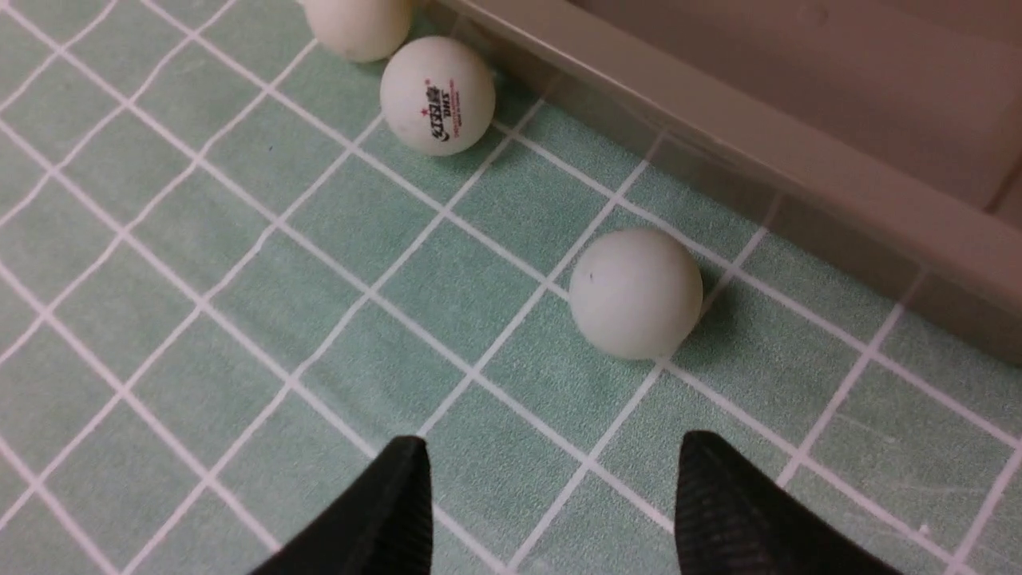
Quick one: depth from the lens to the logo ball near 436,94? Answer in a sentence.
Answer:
Looking through the camera, the logo ball near 436,94 is about 0.239 meters away.
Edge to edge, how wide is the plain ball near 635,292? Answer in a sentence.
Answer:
From the image, the width of the plain ball near 635,292 is estimated at 0.039 meters.
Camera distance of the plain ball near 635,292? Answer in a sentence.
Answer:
Measured from the camera, the plain ball near 635,292 is 0.204 meters away.
